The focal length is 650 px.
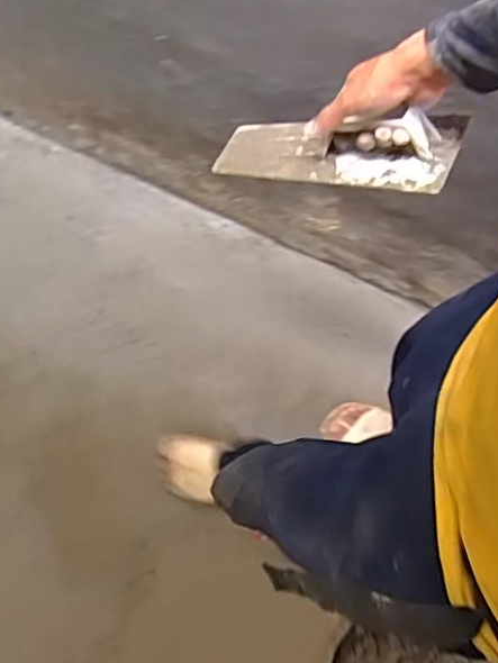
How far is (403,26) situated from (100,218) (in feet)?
3.100

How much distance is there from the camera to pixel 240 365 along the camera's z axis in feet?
4.631

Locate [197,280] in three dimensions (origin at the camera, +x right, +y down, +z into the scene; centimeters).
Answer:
(-11.5, -11.4, 142.5)

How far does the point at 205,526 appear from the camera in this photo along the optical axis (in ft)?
4.385

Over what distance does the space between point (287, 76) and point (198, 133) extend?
1.002 feet

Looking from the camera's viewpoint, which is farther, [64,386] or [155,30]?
[64,386]

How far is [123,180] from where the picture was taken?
1485 millimetres

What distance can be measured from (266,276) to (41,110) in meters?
0.611

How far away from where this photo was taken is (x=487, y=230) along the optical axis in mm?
1002

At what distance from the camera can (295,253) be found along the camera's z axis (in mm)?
1443

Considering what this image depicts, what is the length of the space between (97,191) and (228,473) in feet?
2.844

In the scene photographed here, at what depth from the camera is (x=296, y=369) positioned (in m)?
1.416

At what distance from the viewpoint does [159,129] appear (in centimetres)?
117.8

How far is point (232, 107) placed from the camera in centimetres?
96.8

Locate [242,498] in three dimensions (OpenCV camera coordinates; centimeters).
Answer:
(-0.9, 20.0, 79.2)

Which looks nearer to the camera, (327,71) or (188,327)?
(327,71)

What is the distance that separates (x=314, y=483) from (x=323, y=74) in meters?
0.495

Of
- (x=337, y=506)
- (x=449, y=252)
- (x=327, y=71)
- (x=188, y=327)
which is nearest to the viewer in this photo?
(x=337, y=506)

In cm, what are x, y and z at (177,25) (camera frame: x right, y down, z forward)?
(-9.5, -40.6, 83.1)

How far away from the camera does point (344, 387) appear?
1.405 meters

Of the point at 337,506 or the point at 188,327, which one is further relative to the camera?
the point at 188,327

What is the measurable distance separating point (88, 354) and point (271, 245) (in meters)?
0.471

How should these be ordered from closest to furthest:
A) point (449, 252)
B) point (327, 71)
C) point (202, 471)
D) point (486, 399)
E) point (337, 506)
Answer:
point (486, 399)
point (337, 506)
point (327, 71)
point (449, 252)
point (202, 471)
